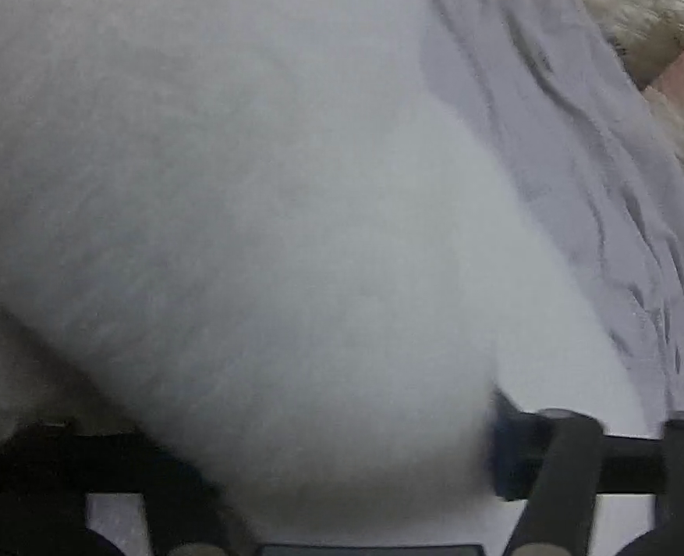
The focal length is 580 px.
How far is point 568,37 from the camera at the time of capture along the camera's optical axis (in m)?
0.593

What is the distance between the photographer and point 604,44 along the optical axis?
66.5 cm

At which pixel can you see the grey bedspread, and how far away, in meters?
[599, 134], 0.623 meters

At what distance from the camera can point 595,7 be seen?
37.98 inches

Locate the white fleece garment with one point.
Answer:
(186, 165)

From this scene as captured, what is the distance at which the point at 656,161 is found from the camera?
748mm

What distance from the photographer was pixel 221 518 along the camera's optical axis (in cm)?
7.3

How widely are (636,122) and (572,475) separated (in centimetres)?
75.7

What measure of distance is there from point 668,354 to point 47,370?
33.39 inches

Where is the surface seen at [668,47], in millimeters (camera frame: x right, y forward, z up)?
(646, 965, 454)

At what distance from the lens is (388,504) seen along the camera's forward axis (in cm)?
10.3

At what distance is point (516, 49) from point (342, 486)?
1.673ft

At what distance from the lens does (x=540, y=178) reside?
17.94 inches

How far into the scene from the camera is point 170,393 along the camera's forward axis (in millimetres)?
95

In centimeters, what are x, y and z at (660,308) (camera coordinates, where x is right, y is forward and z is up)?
(44.8, 73.6, -4.8)
